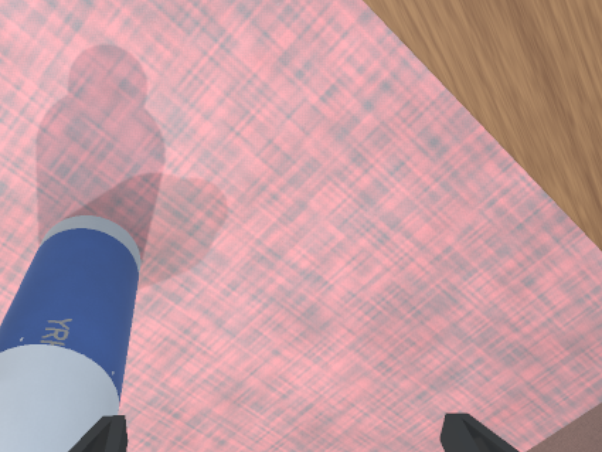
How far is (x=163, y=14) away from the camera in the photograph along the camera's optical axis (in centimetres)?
24.6

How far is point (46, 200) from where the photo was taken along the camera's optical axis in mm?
275

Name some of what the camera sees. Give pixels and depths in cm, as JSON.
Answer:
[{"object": "bottle", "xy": [46, 371], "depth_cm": 18.0}]

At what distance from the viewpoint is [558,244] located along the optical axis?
343 mm

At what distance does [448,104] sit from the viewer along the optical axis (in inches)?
11.49

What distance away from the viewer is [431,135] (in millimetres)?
298

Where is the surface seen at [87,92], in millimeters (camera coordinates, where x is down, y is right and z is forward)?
(-64, -103, 255)

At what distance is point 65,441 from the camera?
171 mm

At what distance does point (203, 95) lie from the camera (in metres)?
0.27

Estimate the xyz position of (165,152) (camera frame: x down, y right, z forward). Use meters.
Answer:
(-0.037, -0.069, 0.276)

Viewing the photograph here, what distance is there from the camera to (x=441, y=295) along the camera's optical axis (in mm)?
347
